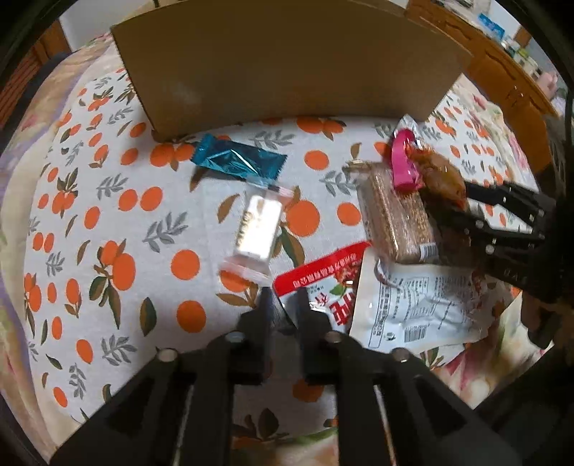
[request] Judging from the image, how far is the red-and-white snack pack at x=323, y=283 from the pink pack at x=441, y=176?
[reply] 12.7 cm
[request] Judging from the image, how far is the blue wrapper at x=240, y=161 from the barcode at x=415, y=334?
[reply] 17.4 cm
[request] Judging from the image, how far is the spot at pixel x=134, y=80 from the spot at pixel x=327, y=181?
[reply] 16.7 cm
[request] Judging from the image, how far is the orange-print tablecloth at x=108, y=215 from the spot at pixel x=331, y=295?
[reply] 18.5 cm
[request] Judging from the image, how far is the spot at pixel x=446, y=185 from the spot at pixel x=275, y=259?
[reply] 14.6 cm
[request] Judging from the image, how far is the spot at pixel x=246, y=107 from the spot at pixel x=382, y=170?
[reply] 12.2 cm
